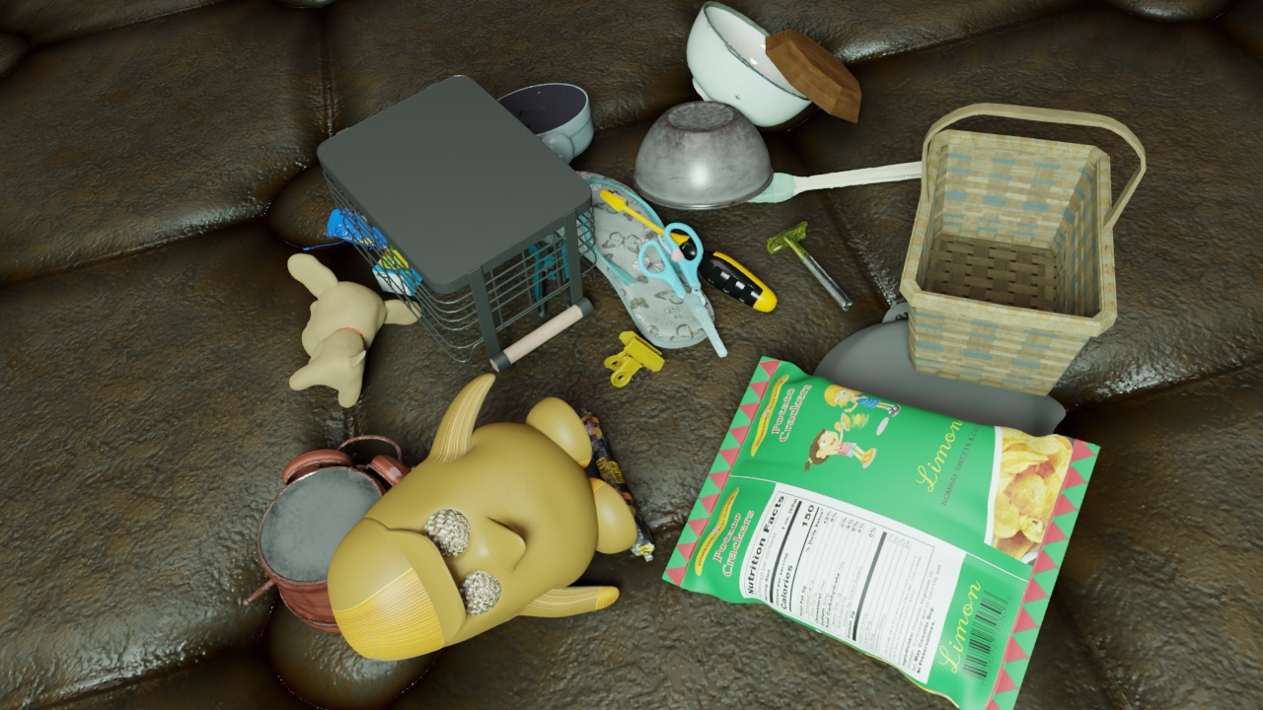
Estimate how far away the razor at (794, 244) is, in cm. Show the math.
Opposite edges: (796, 224), (846, 311)
True size across the view ≈ 9.4 cm
Size in the image = sqrt((846 - 796)^2 + (311 - 224)^2) = 100 px
Focal length ≈ 910 px
Distance = focal length * true size / size in the image = 910 * 9.4 / 100 = 85.5 cm
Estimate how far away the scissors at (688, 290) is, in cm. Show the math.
Opposite edges: (638, 253), (727, 351)
True size across the view ≈ 12.0 cm
Size in the image = sqrt((727 - 638)^2 + (351 - 253)^2) = 132 px
Distance = focal length * true size / size in the image = 910 * 12.0 / 132 = 82.7 cm
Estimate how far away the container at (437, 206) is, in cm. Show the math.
Opposite edges: (367, 117), (576, 322)
True size across the view ≈ 26.7 cm
Size in the image = sqrt((576 - 367)^2 + (322 - 117)^2) = 293 px
Distance = focal length * true size / size in the image = 910 * 26.7 / 293 = 82.9 cm
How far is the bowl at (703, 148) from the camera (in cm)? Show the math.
Opposite edges: (633, 169), (773, 169)
True size across the view ≈ 14.1 cm
Size in the image = 773 - 633 = 140 px
Distance = focal length * true size / size in the image = 910 * 14.1 / 140 = 91.7 cm
